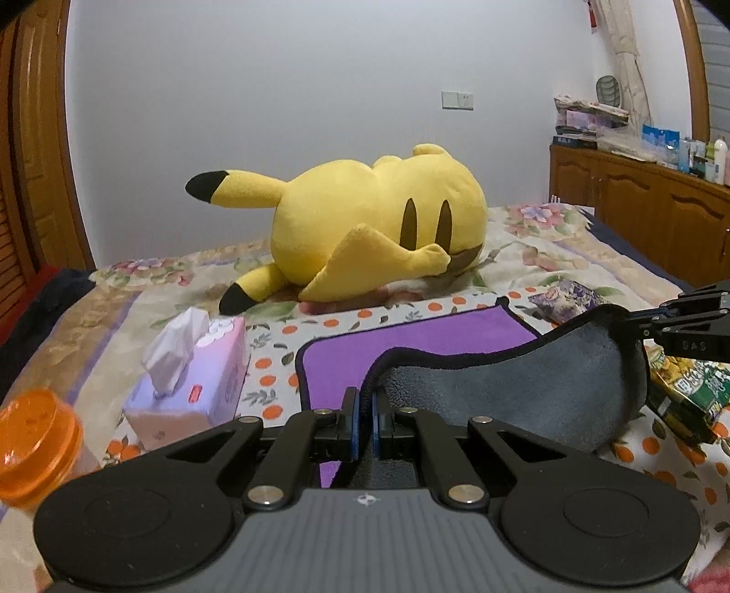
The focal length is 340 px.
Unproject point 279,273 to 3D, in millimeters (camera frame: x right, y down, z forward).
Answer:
(-159, -77, 591)

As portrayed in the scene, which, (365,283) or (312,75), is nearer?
(365,283)

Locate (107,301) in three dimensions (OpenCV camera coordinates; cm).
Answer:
(-53.2, -3.0, 54.4)

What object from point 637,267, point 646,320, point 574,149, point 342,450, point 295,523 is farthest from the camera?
point 574,149

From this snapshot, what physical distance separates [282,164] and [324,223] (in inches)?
44.28

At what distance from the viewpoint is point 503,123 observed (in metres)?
1.48

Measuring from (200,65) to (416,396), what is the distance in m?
1.69

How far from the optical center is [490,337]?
40.2cm

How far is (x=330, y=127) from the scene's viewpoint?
1.38 metres

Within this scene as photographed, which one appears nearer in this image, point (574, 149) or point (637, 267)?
point (637, 267)

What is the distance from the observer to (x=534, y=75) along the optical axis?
1.35 metres

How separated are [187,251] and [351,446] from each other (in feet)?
5.58

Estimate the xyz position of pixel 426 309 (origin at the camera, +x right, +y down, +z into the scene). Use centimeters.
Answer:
(8.2, -0.9, 48.0)

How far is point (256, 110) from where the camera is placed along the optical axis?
4.147ft

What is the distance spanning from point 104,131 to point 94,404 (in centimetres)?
159.8

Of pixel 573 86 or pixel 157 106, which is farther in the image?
pixel 573 86

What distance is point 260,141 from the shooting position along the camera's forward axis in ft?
4.40

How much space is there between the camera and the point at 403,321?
17.54 inches

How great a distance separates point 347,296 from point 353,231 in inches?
4.46

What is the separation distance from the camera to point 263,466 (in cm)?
6.9

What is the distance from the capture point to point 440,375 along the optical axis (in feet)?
0.59

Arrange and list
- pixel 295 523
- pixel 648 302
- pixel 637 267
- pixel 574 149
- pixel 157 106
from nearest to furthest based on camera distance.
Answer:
pixel 295 523 < pixel 648 302 < pixel 637 267 < pixel 157 106 < pixel 574 149

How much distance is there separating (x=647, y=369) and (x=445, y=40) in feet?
5.68
